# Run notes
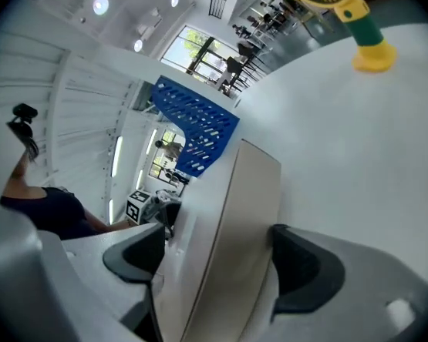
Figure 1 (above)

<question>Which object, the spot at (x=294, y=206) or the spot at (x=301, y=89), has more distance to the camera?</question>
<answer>spot at (x=301, y=89)</answer>
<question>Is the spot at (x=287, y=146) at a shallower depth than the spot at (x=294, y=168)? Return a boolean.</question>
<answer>False</answer>
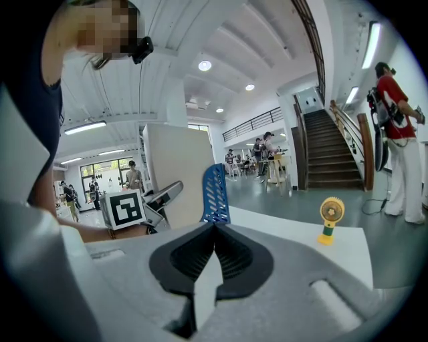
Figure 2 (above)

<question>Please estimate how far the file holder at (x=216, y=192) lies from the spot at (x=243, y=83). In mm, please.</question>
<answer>7613</answer>
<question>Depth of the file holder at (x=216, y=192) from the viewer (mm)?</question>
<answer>375</answer>
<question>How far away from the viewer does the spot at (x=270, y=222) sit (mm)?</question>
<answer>412</answer>
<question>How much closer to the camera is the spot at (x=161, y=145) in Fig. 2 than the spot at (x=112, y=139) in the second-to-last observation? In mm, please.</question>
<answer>2353</answer>
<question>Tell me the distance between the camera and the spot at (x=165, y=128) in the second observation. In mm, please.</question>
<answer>260</answer>
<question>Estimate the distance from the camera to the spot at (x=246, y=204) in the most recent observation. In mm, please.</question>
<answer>1952</answer>
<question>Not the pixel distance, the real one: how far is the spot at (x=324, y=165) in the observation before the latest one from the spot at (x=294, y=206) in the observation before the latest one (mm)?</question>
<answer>50</answer>
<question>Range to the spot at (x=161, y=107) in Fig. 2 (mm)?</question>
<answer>1989</answer>
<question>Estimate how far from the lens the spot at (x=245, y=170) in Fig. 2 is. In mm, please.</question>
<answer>5788</answer>
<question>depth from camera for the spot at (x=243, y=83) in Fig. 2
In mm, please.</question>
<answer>5114</answer>
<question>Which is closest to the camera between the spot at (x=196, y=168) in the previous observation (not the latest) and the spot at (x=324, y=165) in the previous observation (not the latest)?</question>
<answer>spot at (x=324, y=165) in the previous observation (not the latest)</answer>
